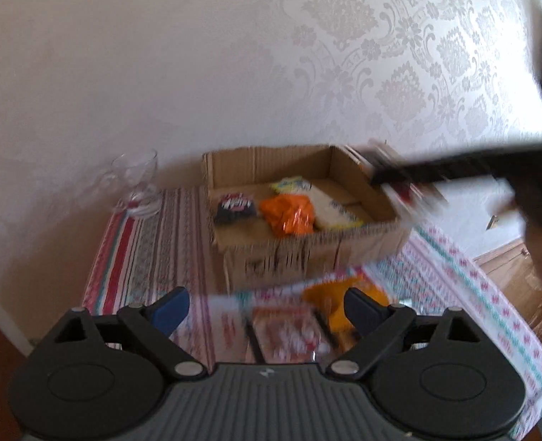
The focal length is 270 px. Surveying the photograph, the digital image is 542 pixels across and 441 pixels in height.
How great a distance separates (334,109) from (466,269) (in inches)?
14.58

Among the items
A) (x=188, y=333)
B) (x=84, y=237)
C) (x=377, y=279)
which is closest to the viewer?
(x=188, y=333)

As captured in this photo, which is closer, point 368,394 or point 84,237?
point 368,394

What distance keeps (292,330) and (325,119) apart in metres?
0.402

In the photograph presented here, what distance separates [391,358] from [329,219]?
1.004 ft

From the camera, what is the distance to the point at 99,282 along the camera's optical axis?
27.6 cm

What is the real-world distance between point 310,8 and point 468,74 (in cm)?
49.7

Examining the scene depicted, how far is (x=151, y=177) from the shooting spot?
38.6 cm

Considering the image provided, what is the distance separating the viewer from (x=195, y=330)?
0.240 meters

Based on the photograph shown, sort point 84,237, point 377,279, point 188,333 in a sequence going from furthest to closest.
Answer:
point 84,237
point 377,279
point 188,333

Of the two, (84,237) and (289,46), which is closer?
(289,46)

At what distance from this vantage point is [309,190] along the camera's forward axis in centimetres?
41.9

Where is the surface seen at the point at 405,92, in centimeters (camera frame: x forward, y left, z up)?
(48.7, -30.1, 28.7)

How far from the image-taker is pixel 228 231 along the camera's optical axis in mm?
351

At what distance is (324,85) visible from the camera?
44.1 cm

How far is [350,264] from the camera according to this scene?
0.310 metres

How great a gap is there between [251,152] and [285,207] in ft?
0.451

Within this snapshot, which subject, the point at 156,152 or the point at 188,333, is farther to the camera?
the point at 156,152

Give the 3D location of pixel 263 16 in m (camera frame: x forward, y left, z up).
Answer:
(0.343, 0.011, 0.337)

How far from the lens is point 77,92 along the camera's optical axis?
31.6 cm

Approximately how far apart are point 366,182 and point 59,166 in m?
0.546

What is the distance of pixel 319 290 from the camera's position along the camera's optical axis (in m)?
0.263

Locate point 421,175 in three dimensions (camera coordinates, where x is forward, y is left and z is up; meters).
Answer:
(0.132, -0.085, 0.026)
